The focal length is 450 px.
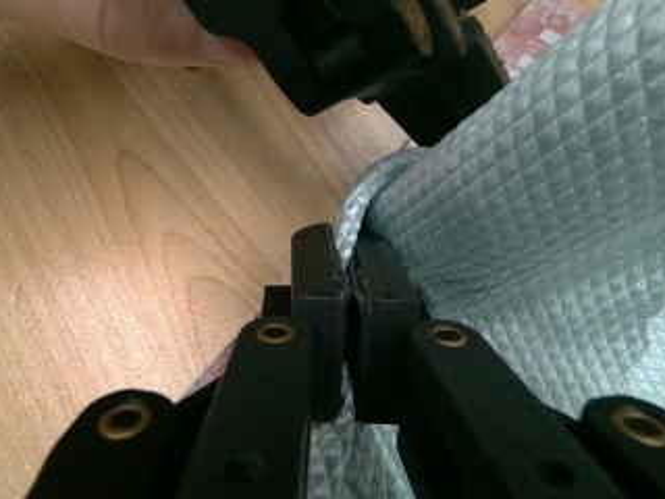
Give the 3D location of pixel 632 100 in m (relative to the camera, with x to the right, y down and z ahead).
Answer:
(0.043, -0.021, 0.068)

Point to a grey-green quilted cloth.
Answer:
(566, 208)

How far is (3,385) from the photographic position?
0.111 meters

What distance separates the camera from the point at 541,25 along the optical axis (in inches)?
5.93

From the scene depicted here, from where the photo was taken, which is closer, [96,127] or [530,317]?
[530,317]

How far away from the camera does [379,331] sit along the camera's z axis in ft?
0.253

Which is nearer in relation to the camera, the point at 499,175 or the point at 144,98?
the point at 499,175

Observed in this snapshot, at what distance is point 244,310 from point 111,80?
8.7 centimetres

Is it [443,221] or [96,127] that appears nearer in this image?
[443,221]

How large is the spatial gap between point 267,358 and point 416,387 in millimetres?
24

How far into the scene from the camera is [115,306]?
0.387ft

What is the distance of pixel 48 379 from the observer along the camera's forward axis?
112mm

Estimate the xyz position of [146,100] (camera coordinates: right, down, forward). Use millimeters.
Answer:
(-58, -46, 137)

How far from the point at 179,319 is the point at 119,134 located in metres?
0.061

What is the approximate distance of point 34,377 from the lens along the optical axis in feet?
0.367

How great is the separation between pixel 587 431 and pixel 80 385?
0.112 m

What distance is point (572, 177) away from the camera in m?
0.082

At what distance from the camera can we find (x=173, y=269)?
0.122 m
